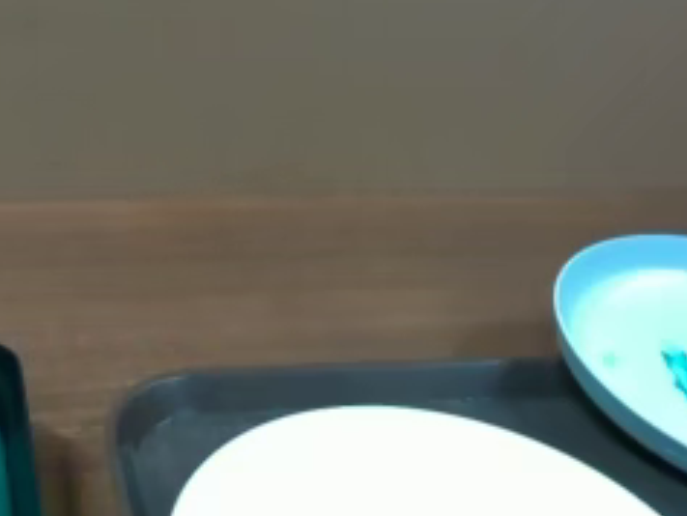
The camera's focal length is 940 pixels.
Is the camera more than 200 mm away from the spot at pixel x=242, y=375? Yes.
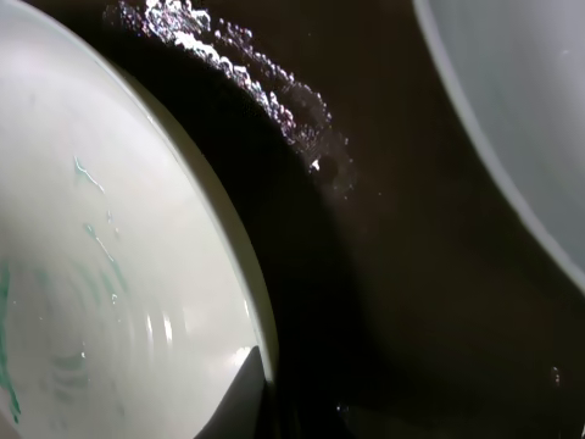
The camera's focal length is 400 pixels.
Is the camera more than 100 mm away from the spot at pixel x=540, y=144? No.
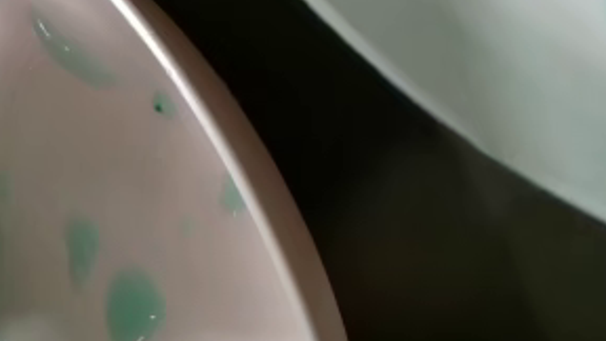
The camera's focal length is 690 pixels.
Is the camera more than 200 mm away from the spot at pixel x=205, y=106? No.
